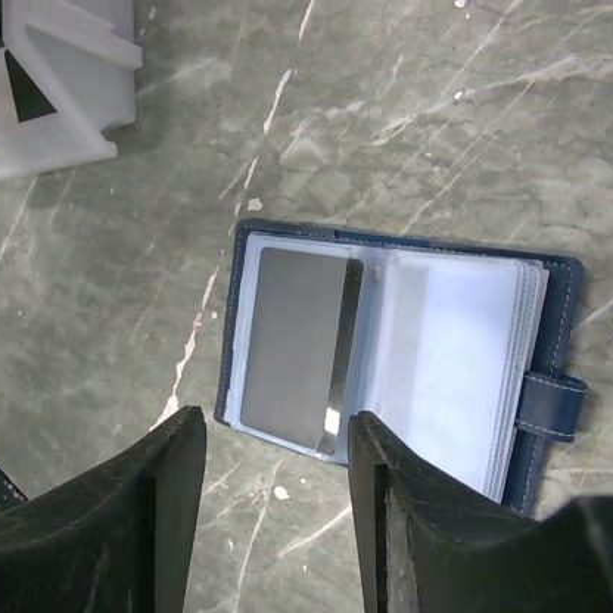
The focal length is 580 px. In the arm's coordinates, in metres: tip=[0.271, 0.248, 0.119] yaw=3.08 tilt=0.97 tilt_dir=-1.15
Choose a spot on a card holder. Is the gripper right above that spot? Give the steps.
Card holder: at (550, 397)
Spot straight below the gripper: (425, 380)
Offset right in the image ≈ 0.046 m
Offset up in the image ≈ -0.003 m
Image right, in the arm's axes = (cos(yaw), sin(yaw)) = (cos(3.08), sin(3.08)) = (-0.998, 0.062)
Image up, in the arm's axes = (-sin(yaw), cos(yaw)) = (-0.062, -0.998)
Move = offset right * image right + offset up * image up = 0.046 * (-0.998, 0.062) + (-0.003) * (-0.062, -0.998) = (-0.046, 0.006) m
Goal = tip + move = (0.271, 0.248) + (-0.046, 0.006) = (0.225, 0.254) m
Distance to move = sqrt((-0.046)^2 + 0.006^2) = 0.046 m
Lined up (within 0.02 m)? 0.046 >= 0.02, so no
